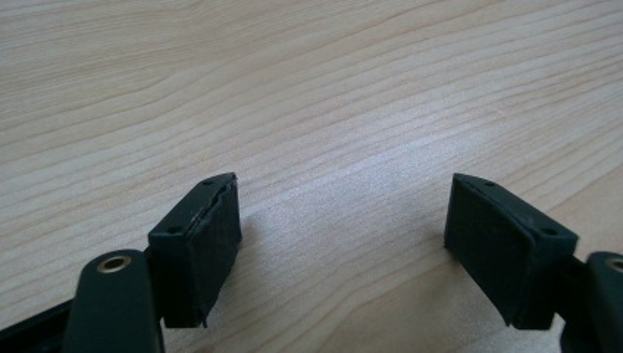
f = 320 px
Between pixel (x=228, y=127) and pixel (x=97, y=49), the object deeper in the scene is pixel (x=97, y=49).
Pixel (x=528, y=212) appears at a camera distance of 67 millimetres.
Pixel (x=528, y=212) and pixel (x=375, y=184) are 53 millimetres apart.
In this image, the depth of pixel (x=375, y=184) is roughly 115 millimetres.
